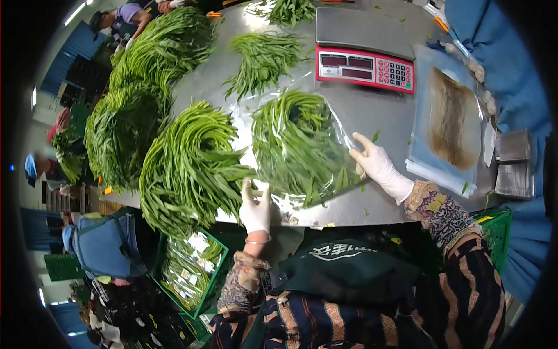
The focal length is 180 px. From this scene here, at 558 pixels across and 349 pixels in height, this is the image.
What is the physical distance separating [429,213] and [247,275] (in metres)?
0.394

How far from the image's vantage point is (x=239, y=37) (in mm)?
498

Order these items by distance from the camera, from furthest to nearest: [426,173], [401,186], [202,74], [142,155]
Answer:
[202,74] > [142,155] > [426,173] > [401,186]

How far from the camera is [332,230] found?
2.381 ft

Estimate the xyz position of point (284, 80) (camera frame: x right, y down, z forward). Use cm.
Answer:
(-0.1, -29.7, 49.4)

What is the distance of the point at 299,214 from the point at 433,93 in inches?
21.50

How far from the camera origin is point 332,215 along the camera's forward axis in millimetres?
423

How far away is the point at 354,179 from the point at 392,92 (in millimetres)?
310

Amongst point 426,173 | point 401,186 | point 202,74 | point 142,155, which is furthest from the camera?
point 202,74

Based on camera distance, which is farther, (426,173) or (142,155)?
(142,155)

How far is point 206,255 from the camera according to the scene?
729 mm

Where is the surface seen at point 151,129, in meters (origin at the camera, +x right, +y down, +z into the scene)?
(-0.540, -0.192, 0.559)

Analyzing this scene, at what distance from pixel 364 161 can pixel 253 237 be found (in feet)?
0.956

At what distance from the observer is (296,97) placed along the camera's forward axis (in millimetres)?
401

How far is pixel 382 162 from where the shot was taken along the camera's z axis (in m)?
0.314

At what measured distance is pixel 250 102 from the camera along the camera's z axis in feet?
1.668

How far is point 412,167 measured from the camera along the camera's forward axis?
0.391 metres

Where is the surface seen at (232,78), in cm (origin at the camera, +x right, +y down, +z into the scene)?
(-18.3, -34.8, 53.8)

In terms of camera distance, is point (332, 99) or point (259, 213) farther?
point (332, 99)

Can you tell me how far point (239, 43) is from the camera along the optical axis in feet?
1.591

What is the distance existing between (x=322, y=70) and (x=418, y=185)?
0.375m

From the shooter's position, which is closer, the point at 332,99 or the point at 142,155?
the point at 332,99

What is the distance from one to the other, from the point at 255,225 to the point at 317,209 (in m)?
0.156
